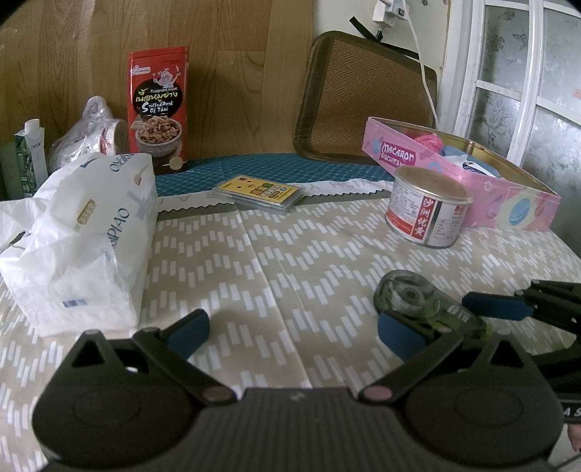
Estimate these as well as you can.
Is it the spot at pixel (267, 216) or the spot at pixel (230, 65) that's farther from the camera?
Answer:
Of the spot at pixel (267, 216) and the spot at pixel (230, 65), the one sitting further away is the spot at pixel (230, 65).
The spot at pixel (192, 211) — depth?
Answer:
The spot at pixel (192, 211) sits 24.8 cm from the camera.
When you look at this picture and think about how far things are from the camera, which would you say is nearer, the spot at pixel (91, 236) or the spot at pixel (370, 46)?
Answer:
Between the spot at pixel (91, 236) and the spot at pixel (370, 46), the one that comes first in depth is the spot at pixel (91, 236).
Is the spot at pixel (195, 31) out past 70 cm from the camera? Return a boolean.
Answer:
false
Say the depth of the spot at pixel (154, 304).
Answer:
The distance from the camera to the spot at pixel (154, 304) comes out to 15.0 cm.
I'm wondering how far the spot at pixel (370, 46) is from the spot at pixel (267, 216).
Answer:
distance from the spot at pixel (267, 216) to the spot at pixel (370, 46) is roughly 46.0 cm
